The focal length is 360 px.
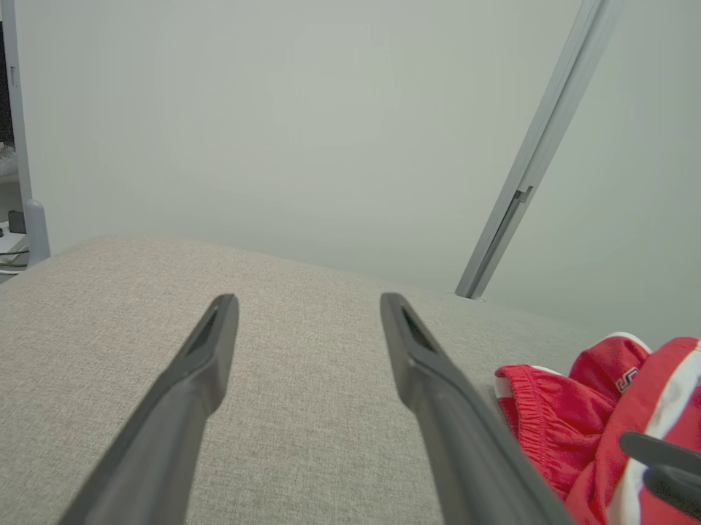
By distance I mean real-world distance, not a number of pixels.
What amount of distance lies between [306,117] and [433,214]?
1.054 feet

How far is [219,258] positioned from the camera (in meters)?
0.434

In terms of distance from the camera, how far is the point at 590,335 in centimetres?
50.5

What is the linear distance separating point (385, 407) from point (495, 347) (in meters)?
0.178

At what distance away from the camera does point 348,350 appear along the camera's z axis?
319mm

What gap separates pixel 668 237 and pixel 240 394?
952mm

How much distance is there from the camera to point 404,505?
0.676ft

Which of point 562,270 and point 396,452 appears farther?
point 562,270

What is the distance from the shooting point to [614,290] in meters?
0.855

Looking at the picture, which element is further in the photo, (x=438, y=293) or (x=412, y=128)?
(x=412, y=128)

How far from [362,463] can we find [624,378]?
8.80 inches

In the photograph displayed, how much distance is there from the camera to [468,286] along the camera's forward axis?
33.15 inches

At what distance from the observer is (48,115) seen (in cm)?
65.8

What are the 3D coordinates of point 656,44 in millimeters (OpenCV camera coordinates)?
(537, -384, 662)

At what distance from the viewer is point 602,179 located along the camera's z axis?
0.757 metres

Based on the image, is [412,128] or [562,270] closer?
[412,128]

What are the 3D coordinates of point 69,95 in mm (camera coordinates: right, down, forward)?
(-545, -326, 646)

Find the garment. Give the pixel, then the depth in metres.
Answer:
(588, 408), 0.260 metres
